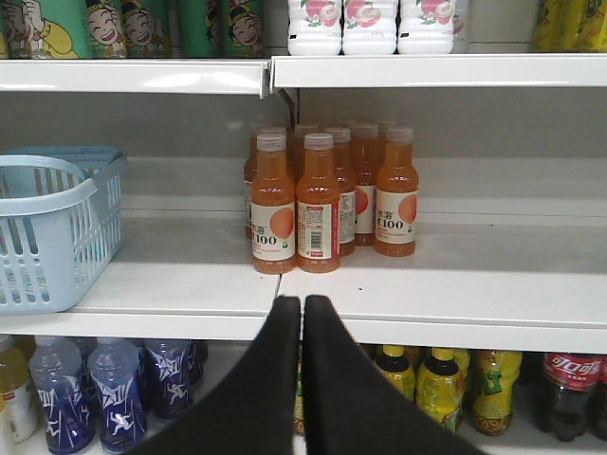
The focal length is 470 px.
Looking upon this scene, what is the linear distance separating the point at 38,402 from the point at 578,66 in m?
0.905

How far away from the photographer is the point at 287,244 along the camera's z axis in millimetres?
668

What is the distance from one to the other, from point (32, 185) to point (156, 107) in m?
0.242

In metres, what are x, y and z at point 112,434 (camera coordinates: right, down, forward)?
(-0.287, 0.337, 0.721)

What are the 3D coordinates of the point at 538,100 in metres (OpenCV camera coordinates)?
(0.399, -0.192, 0.796)

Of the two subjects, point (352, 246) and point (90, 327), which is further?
point (352, 246)

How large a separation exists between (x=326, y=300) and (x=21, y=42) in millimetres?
598

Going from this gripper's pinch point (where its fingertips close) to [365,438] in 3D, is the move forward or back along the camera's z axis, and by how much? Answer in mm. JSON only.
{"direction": "back", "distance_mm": 59}

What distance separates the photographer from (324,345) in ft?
0.297

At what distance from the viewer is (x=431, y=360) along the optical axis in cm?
67.2

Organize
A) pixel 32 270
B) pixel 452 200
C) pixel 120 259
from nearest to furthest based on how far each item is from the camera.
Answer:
pixel 32 270, pixel 120 259, pixel 452 200

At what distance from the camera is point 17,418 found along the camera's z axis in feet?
2.384

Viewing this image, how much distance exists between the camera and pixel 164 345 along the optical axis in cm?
76.3

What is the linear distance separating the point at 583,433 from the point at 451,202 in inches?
17.04

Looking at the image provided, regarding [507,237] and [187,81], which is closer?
[187,81]

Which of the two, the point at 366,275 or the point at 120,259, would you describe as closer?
the point at 366,275

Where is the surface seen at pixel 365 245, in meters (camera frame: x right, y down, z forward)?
(0.105, 0.051, 0.769)

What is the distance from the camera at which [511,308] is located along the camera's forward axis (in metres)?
0.585

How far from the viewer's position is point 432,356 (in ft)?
2.212

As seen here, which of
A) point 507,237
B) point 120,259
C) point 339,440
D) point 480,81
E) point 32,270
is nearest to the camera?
point 339,440

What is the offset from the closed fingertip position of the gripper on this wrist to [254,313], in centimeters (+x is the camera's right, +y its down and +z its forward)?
(-5.8, 9.3, 46.1)

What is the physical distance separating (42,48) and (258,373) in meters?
0.557

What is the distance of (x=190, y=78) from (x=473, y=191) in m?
0.578

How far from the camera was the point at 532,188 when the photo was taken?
844mm

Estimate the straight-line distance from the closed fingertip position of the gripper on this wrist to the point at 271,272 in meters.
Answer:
0.558

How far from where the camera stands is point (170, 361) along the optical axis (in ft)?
2.541

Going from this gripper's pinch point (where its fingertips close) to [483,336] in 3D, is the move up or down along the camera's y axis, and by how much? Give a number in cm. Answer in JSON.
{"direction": "down", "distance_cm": 11.4}
